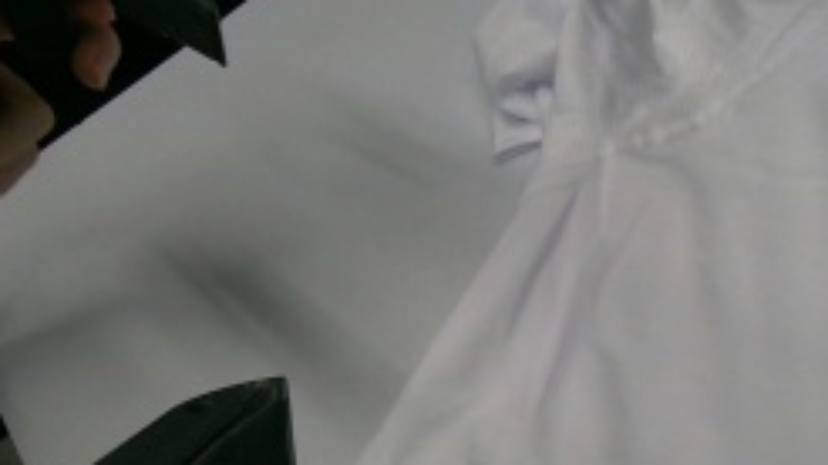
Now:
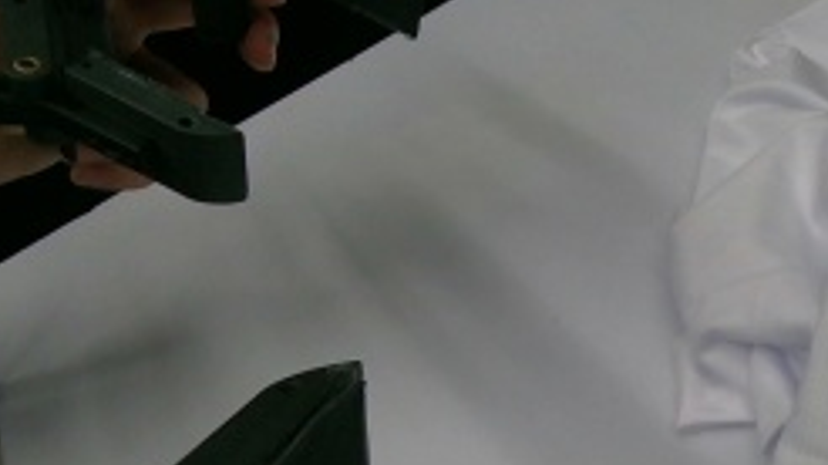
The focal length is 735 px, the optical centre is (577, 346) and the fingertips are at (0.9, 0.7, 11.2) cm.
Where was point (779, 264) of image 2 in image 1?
[540, 24]
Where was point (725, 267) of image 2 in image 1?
[508, 38]
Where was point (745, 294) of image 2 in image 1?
[521, 49]
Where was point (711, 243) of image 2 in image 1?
[499, 28]
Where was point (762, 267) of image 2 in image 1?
[530, 30]
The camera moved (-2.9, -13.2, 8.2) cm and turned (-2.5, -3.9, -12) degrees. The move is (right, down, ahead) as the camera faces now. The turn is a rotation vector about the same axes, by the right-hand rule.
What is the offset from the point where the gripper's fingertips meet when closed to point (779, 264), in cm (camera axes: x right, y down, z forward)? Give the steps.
Same point in image 1: (540, 24)
Lens distortion: small
Without the rotation = (540, 24) rotated by (2.5, 3.9, 12) degrees = (662, -11)
Shift in y = -11 - 264 = -275 px
Pixels from centre = -11 - 346 = -357 px
Depth = (focal length * move down - pixels from centre * move ahead) / shift = (735 * (-13.2) - (-357) * 8.2) / (-275) = (-9702 - (-2927.4)) / (-275) = -6774.6 / (-275) = 24.6 cm
Right of the camera = (x - centre x) * depth / focal length = (779 - 577) * 24.6 / 735 = 6.8 cm
Down from the camera = (y - centre y) * depth / focal length = (264 - 346) * 24.6 / 735 = -2.7 cm
From the fingertips = (right, down, depth) - fingertips = (6.8, -2.7, 24.6) - (0.9, 0.7, 11.2) = (5.9, -3.4, 13.4) cm
Between the fingers? no
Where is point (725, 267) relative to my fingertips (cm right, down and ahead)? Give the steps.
Same point in image 1: (508, 38)
Lens distortion: small
Without the rotation = (508, 38) rotated by (2.5, 3.9, 12) degrees = (627, -2)
Shift in y = -2 - 267 = -269 px
Pixels from centre = -2 - 346 = -348 px
Depth = (focal length * move down - pixels from centre * move ahead) / shift = (735 * (-13.2) - (-348) * 8.2) / (-269) = (-9702 - (-2853.6)) / (-269) = -6848.4 / (-269) = 25.5 cm
Right of the camera = (x - centre x) * depth / focal length = (725 - 577) * 25.5 / 735 = 5.1 cm
Down from the camera = (y - centre y) * depth / focal length = (267 - 346) * 25.5 / 735 = -2.7 cm
From the fingertips = (right, down, depth) - fingertips = (5.1, -2.7, 25.5) - (0.9, 0.7, 11.2) = (4.2, -3.4, 14.3) cm
Between the fingers? no
